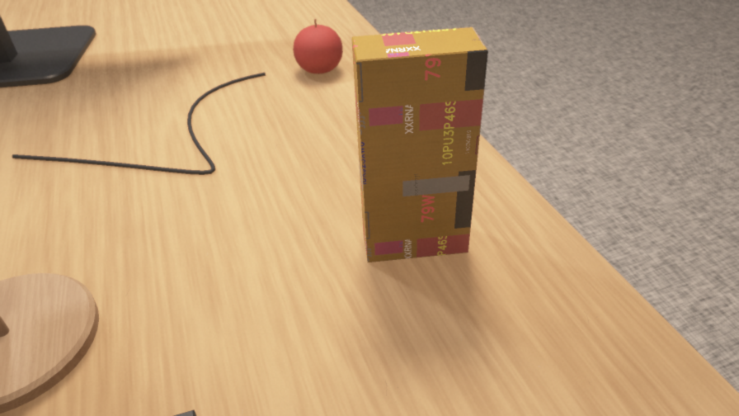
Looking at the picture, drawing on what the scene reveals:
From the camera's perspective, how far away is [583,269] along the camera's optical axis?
43.9 centimetres

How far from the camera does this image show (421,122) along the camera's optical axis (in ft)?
1.234

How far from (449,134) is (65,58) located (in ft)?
1.960

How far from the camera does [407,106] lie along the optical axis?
36.8cm

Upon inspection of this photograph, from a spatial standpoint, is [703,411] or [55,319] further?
[55,319]

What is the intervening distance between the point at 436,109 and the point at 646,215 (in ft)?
5.291

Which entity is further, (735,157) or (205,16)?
(735,157)

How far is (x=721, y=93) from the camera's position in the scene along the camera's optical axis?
2.318m

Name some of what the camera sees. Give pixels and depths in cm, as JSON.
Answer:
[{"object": "box", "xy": [418, 139], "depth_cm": 38.5}]

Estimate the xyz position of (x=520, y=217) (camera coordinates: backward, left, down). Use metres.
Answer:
(-0.488, -0.128, 0.008)

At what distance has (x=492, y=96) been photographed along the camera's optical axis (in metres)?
2.372

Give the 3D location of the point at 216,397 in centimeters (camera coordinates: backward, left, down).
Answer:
(-36.5, 9.7, 12.0)

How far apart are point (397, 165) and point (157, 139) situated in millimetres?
324

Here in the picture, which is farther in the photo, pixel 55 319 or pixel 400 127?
pixel 55 319

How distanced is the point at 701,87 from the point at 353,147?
2.291m

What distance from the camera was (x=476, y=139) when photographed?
389 mm

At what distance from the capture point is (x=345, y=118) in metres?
0.625

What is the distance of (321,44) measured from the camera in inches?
26.37
